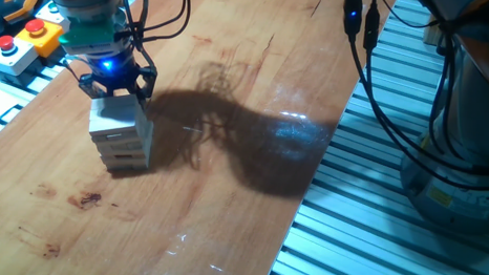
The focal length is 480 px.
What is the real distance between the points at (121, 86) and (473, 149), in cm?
59.4
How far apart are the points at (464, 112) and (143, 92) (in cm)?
55.3
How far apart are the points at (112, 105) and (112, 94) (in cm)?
3.9
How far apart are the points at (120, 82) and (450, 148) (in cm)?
56.4
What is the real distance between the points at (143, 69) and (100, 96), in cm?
9.9
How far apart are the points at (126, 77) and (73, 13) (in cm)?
17.5
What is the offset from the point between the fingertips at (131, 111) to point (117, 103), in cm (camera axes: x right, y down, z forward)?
-2.1, -1.7, -2.6
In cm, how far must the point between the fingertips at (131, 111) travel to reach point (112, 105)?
4.2
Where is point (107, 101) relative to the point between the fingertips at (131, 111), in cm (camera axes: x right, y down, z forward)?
-3.6, -2.1, -3.7
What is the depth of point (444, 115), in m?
0.700
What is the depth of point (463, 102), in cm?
68.0
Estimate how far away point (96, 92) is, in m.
0.884
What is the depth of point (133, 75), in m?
0.864
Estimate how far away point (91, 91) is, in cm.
87.9
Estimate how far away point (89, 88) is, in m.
0.873
